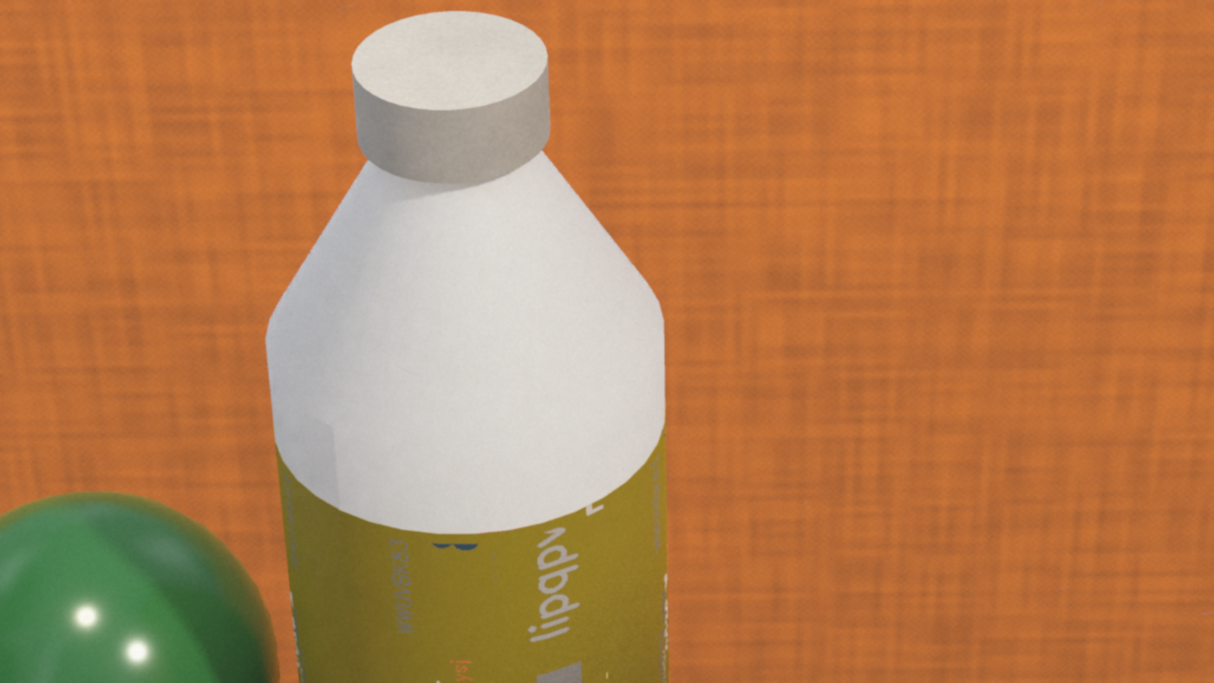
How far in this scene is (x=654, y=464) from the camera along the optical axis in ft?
1.734

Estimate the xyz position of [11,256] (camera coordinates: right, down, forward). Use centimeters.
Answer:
(-16.5, -2.3, 90.0)

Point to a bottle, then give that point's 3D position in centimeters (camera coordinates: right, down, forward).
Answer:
(469, 393), at (-2.1, 0.8, 50.0)

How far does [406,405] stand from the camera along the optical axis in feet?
1.644

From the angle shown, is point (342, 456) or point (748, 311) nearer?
point (342, 456)

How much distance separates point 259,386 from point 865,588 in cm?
19.0

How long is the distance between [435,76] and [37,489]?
48.2cm

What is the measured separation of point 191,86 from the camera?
0.868 m

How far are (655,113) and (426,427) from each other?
381 millimetres

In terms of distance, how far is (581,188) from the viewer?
0.885 metres

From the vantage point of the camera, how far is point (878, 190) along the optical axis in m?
0.885

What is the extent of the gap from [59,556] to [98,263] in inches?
13.74

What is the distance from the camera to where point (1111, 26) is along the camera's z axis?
0.855 m

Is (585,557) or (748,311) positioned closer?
(585,557)

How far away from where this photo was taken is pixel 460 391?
0.500m

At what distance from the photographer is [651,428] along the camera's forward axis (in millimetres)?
524

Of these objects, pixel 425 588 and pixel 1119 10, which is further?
pixel 1119 10

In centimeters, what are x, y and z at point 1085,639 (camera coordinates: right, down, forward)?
(14.4, 8.9, 97.6)
